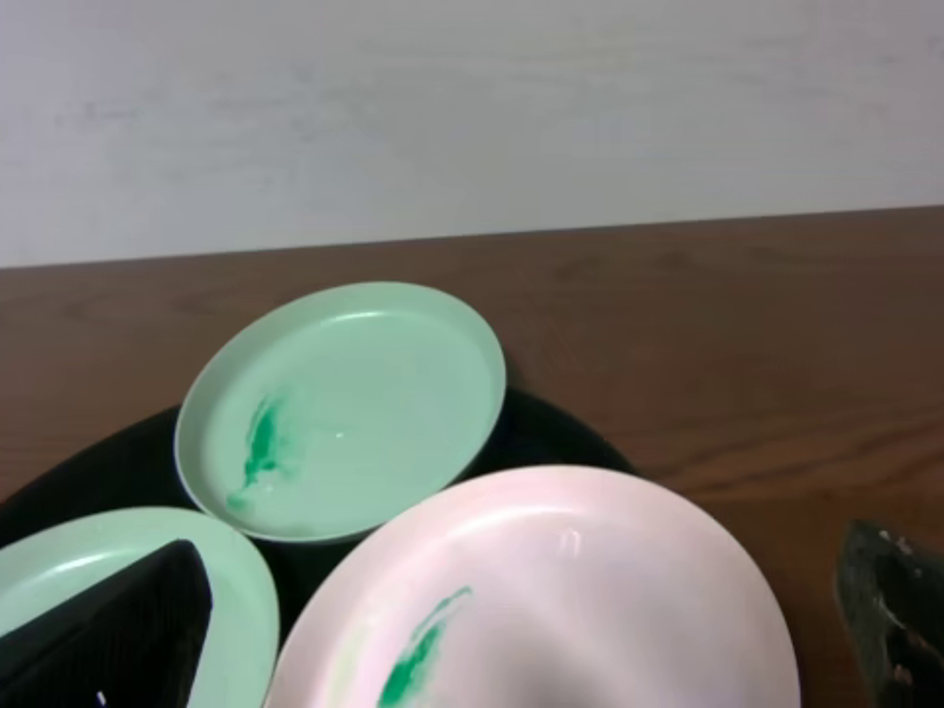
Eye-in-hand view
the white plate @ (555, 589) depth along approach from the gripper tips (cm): 12.6
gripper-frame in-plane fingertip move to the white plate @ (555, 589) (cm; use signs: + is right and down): (2.1, 12.6)
